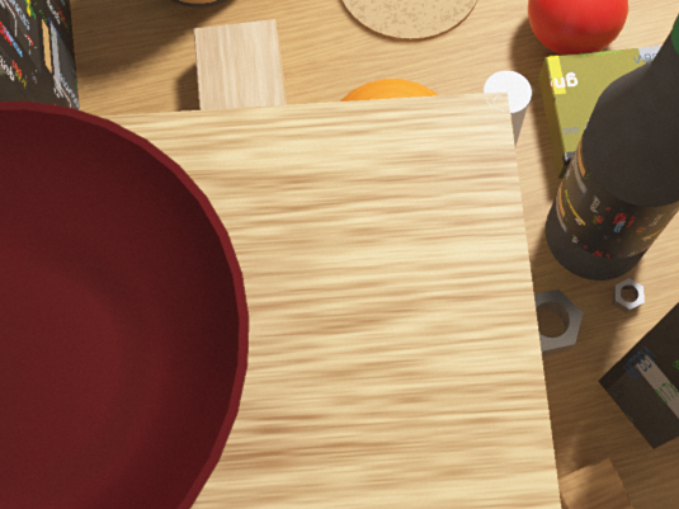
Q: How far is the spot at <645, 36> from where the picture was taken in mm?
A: Around 603mm.
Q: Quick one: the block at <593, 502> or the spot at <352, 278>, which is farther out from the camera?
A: The block at <593, 502>.
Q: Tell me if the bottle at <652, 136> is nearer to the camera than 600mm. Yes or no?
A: Yes.
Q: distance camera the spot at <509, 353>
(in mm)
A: Around 319mm.
